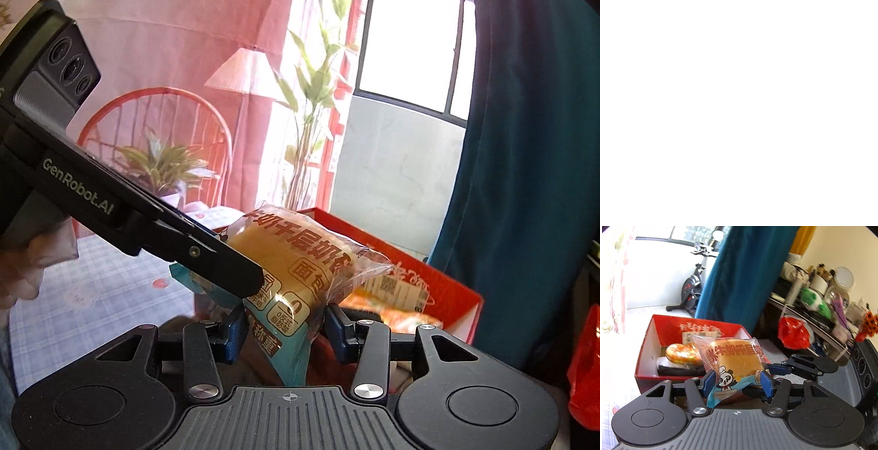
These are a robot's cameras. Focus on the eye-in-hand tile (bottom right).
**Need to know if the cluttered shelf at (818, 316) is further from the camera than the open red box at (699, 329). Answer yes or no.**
yes

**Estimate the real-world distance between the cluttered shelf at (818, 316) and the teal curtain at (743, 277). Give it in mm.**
425 mm

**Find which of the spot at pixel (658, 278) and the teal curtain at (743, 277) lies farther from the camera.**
the spot at pixel (658, 278)

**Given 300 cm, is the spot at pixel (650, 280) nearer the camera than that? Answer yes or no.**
yes

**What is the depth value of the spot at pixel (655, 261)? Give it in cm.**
124.6 cm

